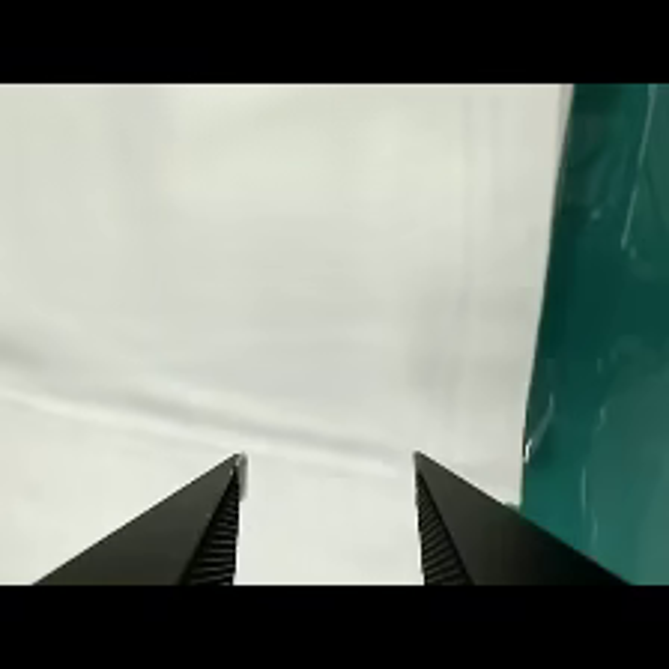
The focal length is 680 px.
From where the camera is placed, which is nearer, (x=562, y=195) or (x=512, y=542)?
(x=512, y=542)

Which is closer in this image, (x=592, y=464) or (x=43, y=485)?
(x=592, y=464)

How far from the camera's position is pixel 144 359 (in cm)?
25.6

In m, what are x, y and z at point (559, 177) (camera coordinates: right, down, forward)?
(0.073, -0.052, 0.185)

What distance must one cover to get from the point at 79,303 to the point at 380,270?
11.5 centimetres

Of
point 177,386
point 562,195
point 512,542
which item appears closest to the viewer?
point 512,542

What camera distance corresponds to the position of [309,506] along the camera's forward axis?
261 millimetres

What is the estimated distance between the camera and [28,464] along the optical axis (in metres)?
0.30

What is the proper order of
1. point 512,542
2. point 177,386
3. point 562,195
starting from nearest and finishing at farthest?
point 512,542 < point 562,195 < point 177,386

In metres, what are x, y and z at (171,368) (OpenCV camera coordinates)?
(-0.044, -0.001, 0.253)

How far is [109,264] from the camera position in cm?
24.3

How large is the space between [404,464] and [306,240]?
85mm

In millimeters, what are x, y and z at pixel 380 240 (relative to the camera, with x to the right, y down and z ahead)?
(27, -40, 207)

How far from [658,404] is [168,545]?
15.2 centimetres

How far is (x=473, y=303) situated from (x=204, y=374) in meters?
0.10

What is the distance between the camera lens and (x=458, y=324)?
0.692 feet

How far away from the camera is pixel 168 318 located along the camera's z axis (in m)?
0.24

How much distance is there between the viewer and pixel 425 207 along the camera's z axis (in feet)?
0.65

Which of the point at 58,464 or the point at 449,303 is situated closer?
the point at 449,303

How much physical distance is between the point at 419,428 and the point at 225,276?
8.3 cm

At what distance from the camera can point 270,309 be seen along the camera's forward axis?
0.23 m

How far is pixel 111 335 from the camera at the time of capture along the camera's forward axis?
0.26 metres

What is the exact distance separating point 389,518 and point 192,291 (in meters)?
0.11
